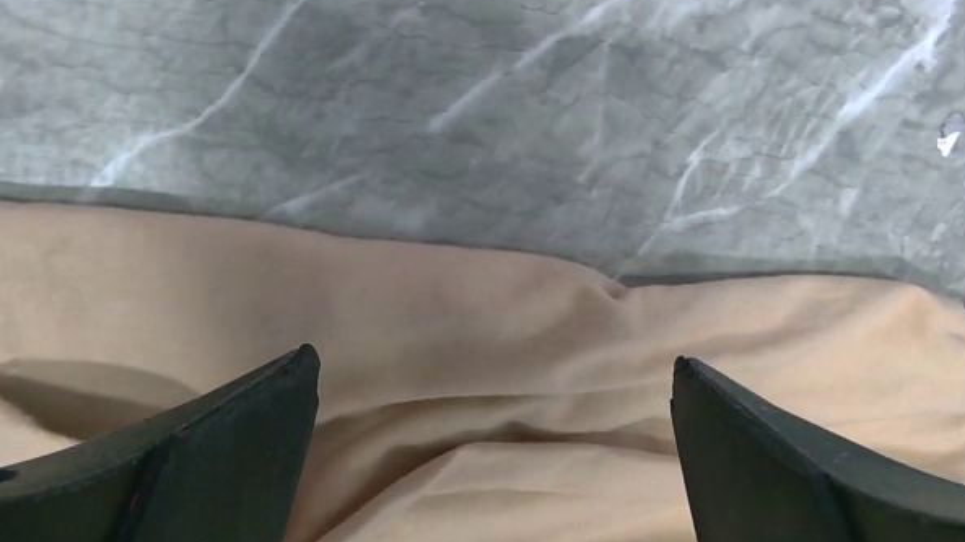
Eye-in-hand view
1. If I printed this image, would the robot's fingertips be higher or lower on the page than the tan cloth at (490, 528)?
higher
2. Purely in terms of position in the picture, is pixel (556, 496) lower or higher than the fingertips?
lower
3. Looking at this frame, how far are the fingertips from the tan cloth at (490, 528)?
about 108 millimetres
